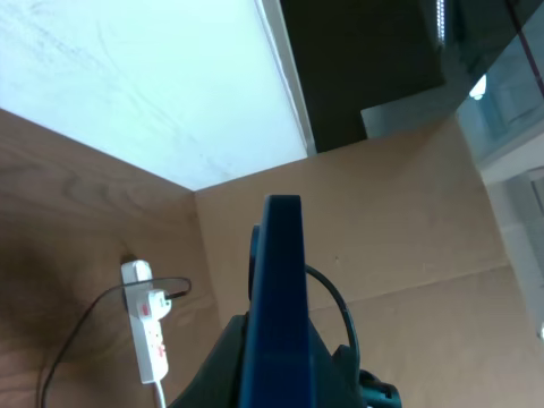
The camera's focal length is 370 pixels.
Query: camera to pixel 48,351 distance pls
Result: 44.7 cm.
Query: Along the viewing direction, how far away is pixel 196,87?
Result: 52.5 cm.
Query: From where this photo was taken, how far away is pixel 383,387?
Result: 29.4 cm.
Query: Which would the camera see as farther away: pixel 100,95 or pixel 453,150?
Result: Pixel 453,150.
